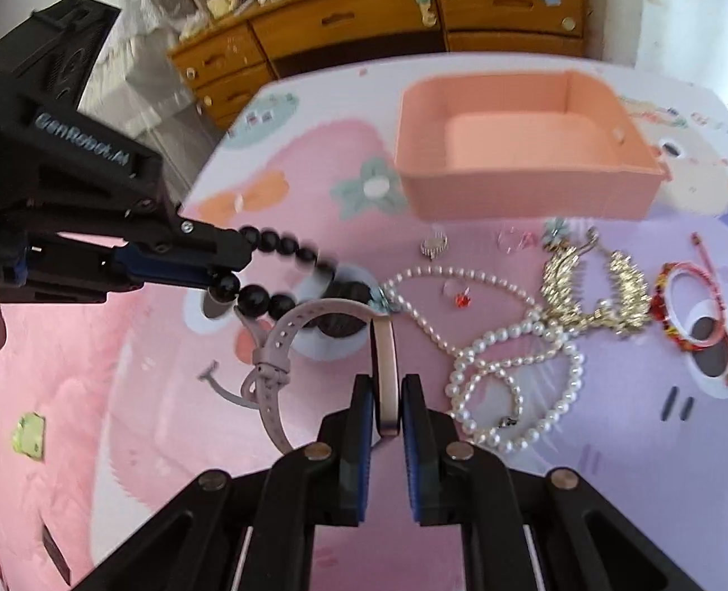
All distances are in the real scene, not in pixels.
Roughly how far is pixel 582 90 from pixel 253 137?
1.158ft

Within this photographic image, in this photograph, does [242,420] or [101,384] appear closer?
[242,420]

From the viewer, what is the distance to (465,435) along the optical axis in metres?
0.163

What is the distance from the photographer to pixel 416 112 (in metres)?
0.250

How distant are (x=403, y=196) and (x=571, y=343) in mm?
157

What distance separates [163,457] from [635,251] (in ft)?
1.218

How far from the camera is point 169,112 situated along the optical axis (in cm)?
94.5

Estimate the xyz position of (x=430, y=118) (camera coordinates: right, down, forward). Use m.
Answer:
(0.055, -0.152, 0.263)

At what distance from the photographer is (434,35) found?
0.626 meters

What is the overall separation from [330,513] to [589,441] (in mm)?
148

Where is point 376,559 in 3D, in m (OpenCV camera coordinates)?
(0.004, 0.143, 0.145)

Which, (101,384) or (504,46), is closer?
(101,384)

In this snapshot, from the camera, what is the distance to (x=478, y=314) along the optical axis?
191 millimetres

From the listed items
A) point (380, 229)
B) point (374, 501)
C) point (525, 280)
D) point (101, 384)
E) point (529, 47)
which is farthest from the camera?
point (529, 47)

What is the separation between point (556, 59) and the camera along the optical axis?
0.945 feet

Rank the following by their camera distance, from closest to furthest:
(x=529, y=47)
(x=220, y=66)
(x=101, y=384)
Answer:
(x=101, y=384) < (x=529, y=47) < (x=220, y=66)

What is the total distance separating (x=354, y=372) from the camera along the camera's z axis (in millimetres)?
199

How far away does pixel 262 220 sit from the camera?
0.286 metres

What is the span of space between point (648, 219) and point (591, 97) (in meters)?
0.118

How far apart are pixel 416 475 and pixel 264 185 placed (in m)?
0.299

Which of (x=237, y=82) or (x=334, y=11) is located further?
(x=237, y=82)

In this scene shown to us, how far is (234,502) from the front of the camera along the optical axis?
0.064 meters

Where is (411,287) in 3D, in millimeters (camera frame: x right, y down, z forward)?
(30, -5, 212)
